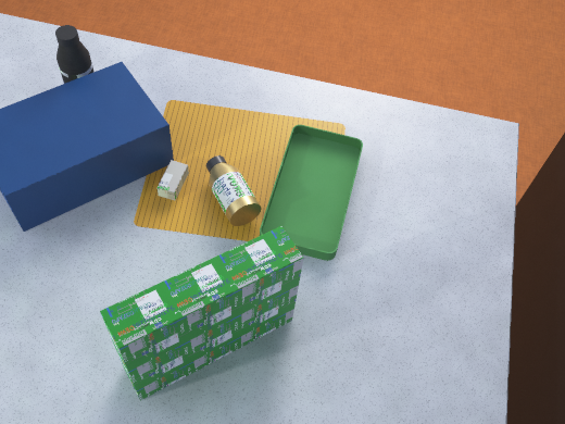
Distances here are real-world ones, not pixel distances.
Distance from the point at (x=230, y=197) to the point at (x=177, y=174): 0.100 meters
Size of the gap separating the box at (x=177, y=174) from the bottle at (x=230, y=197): 0.027 meters
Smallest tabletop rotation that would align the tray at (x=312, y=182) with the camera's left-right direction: 76 deg
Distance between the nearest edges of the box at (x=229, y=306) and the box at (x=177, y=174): 0.201 meters
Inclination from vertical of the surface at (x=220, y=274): 90 deg
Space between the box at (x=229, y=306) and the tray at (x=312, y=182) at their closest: 0.070 meters
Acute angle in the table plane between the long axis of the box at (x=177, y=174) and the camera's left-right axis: 73 deg
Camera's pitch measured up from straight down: 34 deg
